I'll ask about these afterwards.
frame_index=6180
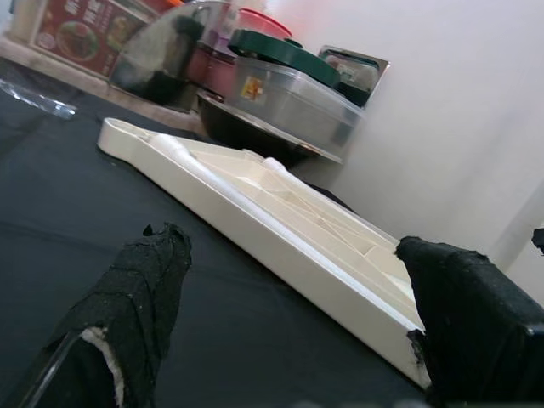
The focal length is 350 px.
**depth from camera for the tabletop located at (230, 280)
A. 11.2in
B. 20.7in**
A

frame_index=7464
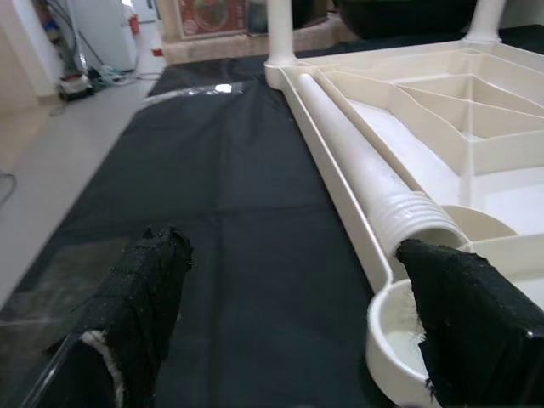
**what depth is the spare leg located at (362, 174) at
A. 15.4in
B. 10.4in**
B

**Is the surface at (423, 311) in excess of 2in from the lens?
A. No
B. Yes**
B

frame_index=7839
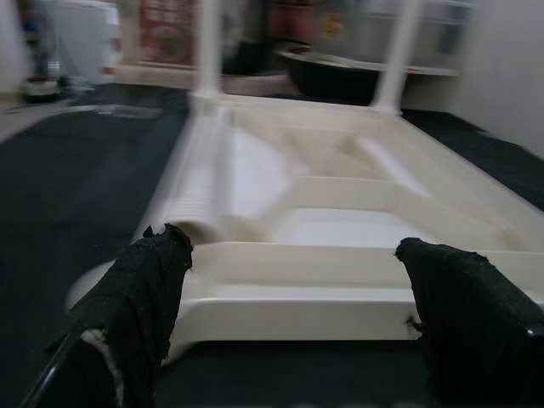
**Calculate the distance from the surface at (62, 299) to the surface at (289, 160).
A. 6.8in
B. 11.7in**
B

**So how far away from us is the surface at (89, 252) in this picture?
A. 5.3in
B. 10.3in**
B

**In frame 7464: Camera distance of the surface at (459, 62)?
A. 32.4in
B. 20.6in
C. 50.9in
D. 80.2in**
B

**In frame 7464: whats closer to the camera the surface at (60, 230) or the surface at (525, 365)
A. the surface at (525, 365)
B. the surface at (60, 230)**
A

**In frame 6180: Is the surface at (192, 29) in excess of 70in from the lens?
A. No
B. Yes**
A

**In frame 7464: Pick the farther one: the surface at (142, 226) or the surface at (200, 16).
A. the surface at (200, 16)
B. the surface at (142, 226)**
A

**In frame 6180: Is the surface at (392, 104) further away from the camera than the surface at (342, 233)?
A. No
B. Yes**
B

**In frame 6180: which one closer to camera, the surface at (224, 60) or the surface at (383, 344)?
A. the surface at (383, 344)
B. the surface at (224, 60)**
A

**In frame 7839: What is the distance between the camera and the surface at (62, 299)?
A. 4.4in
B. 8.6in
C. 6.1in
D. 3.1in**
B

